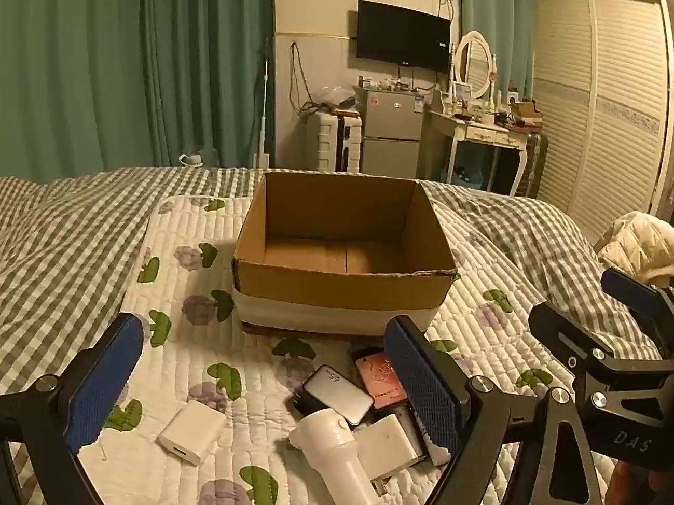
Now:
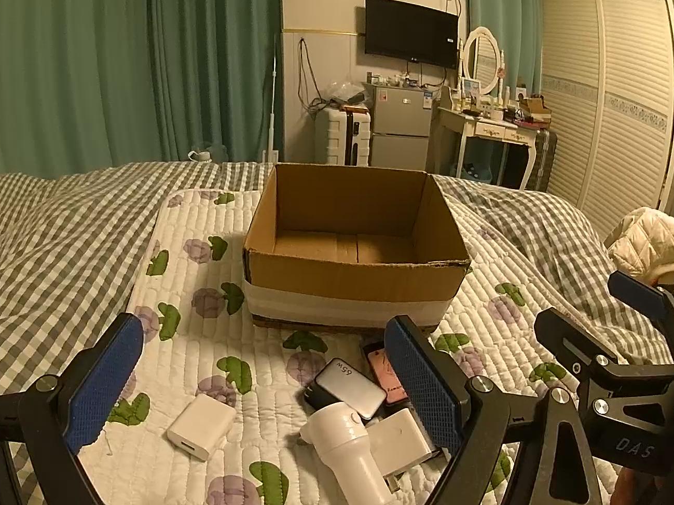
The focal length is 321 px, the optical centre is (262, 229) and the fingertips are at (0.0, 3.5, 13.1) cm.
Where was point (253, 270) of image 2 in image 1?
[242, 279]
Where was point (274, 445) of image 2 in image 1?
[264, 450]
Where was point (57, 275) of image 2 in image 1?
[50, 282]
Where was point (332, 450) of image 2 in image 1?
[320, 454]
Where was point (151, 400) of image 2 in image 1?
[143, 406]
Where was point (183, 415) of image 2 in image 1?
[175, 421]
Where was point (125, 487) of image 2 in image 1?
[118, 491]
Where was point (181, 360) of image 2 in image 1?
[172, 366]
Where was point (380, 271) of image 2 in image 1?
[366, 280]
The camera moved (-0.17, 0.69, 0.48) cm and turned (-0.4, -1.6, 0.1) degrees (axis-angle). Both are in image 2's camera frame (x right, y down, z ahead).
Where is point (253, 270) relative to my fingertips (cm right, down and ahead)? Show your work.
In image 1: (242, 279)
Lens distortion: small
With the camera's turn undone = (242, 279) rotated by (0.4, 1.6, -0.1) degrees = (251, 277)
Shift in y = 277 − 270 = 7 px, too small to triangulate
Estimated depth ≈ 28.3 cm
Right of the camera = (x − centre x) × depth ÷ focal length = (253 − 262) × 28.3 ÷ 321 = -0.8 cm
Down from the camera = (y − centre y) × depth ÷ focal length = (270 − 229) × 28.3 ÷ 321 = 3.6 cm
From the fingertips = (right, down, depth) − fingertips = (-0.8, 3.6, 28.3) − (0.0, 3.5, 13.1) = (-0.8, 0.1, 15.2) cm
If I closed now, would that point be between the fingertips? no
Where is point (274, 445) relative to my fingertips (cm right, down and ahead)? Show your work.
In image 1: (264, 450)
Lens distortion: too large to triangulate
Estimated depth ≈ 21.9 cm
Right of the camera ≈ 1.0 cm
Down from the camera ≈ 17.7 cm
From the fingertips = (right, down, depth) − fingertips = (1.0, 17.7, 21.9) − (0.0, 3.5, 13.1) = (1.0, 14.2, 8.8) cm
If I closed now, would that point be between the fingertips? no
